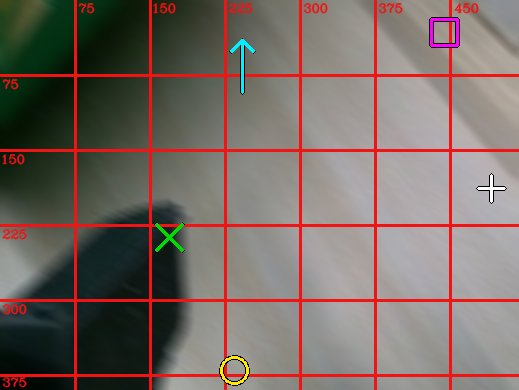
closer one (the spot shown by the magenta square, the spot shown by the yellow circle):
The spot shown by the yellow circle
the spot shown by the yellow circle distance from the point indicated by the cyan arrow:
11.7 centimetres
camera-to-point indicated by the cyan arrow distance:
20.5 centimetres
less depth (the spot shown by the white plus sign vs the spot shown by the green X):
The spot shown by the green X
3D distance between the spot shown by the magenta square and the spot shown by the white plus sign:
6.5 centimetres
